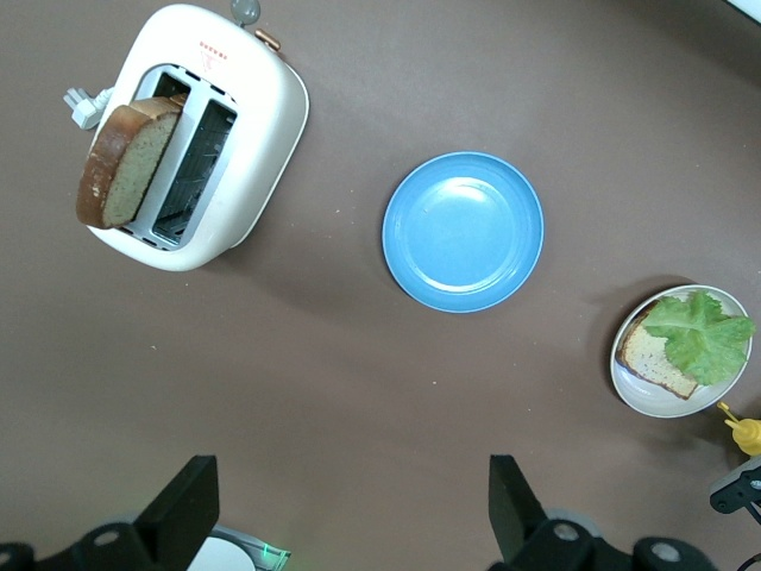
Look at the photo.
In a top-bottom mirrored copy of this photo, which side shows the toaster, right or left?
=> left
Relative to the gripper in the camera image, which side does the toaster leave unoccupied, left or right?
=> right
